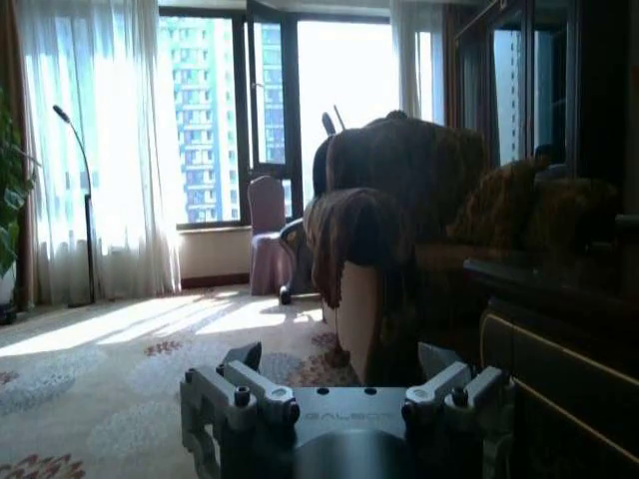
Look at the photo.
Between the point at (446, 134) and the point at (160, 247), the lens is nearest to the point at (446, 134).
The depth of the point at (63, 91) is 3.1 metres.
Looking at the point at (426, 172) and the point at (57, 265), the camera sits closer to the point at (426, 172).
